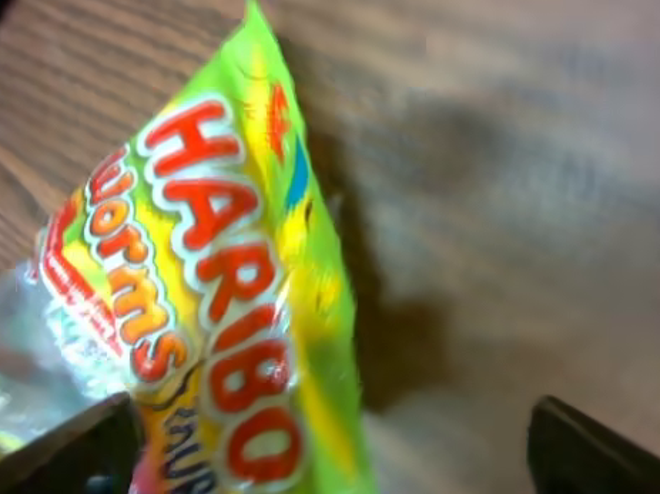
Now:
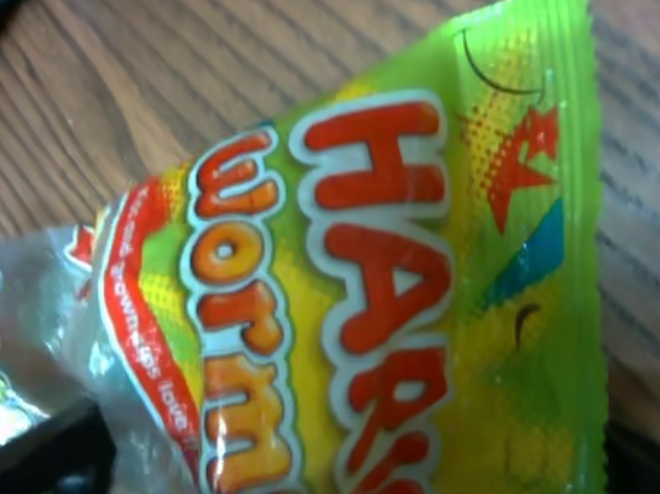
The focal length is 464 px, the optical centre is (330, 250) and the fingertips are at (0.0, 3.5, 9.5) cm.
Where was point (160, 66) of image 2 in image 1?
[42, 150]
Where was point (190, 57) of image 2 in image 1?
[60, 139]
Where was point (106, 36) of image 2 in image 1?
[1, 139]
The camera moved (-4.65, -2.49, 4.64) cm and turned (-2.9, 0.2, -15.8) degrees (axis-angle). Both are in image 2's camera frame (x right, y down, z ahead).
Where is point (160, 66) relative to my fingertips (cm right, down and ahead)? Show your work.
Same point in image 1: (42, 150)
Lens distortion: small
With the camera's turn undone = (42, 150) rotated by (2.9, -0.2, 15.8) degrees = (77, 48)
Shift in x = 77 - 160 = -83 px
Pixels from centre = 77 - 330 = -253 px
Depth = (focal length * move right - pixels from centre * move ahead) / shift = (464 * (-4.65) - (-253) * 4.64) / (-83) = (-2157.6 - (-1173.92)) / (-83) = -983.68 / (-83) = 11.9 cm
Right of the camera = (x - centre x) * depth / focal length = (160 - 330) * 11.9 / 464 = -4.4 cm
Down from the camera = (y - centre y) * depth / focal length = (66 - 250) * 11.9 / 464 = -4.7 cm
From the fingertips = (right, down, depth) - fingertips = (-4.4, -4.7, 11.9) - (0.0, 3.5, 9.5) = (-4.4, -8.2, 2.4) cm
If I closed now, would that point be between the fingertips? no
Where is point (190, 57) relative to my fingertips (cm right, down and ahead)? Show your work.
Same point in image 1: (60, 139)
Lens distortion: small
With the camera's turn undone = (60, 139) rotated by (2.9, -0.2, 15.8) degrees = (98, 42)
Shift in x = 98 - 190 = -92 px
Pixels from centre = 98 - 330 = -232 px
Depth = (focal length * move right - pixels from centre * move ahead) / shift = (464 * (-4.65) - (-232) * 4.64) / (-92) = (-2157.6 - (-1076.48)) / (-92) = -1081.12 / (-92) = 11.8 cm
Right of the camera = (x - centre x) * depth / focal length = (190 - 330) * 11.8 / 464 = -3.6 cm
Down from the camera = (y - centre y) * depth / focal length = (57 - 250) * 11.8 / 464 = -4.9 cm
From the fingertips = (right, down, depth) - fingertips = (-3.6, -4.9, 11.8) - (0.0, 3.5, 9.5) = (-3.6, -8.4, 2.3) cm
If I closed now, would that point be between the fingertips? no
